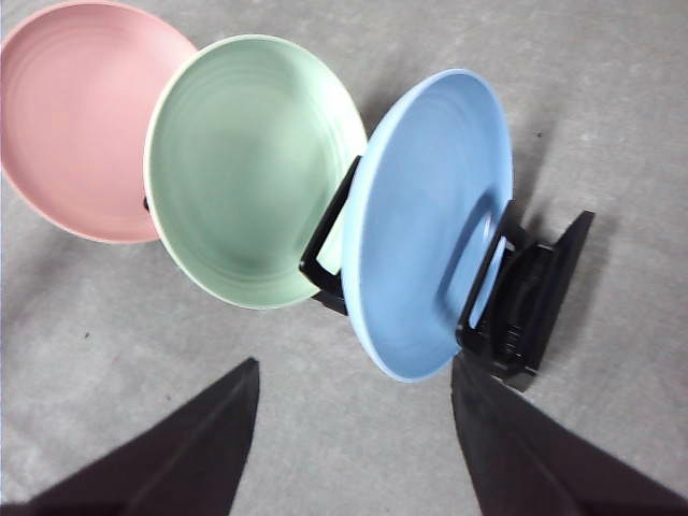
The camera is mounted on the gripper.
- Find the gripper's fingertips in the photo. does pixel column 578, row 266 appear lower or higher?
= higher
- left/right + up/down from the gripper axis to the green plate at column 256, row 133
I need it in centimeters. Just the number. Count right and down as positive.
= -7.5, -2.5
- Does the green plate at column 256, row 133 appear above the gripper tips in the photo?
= yes
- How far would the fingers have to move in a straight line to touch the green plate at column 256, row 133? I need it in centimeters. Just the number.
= 29.1
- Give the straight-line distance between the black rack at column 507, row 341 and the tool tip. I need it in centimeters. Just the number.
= 27.4
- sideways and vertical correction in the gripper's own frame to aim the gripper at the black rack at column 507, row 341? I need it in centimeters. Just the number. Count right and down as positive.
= 11.7, 12.1
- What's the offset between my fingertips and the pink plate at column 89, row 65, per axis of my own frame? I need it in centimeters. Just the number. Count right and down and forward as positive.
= -22.2, -7.4, 33.8
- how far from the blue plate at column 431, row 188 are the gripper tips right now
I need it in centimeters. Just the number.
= 23.0
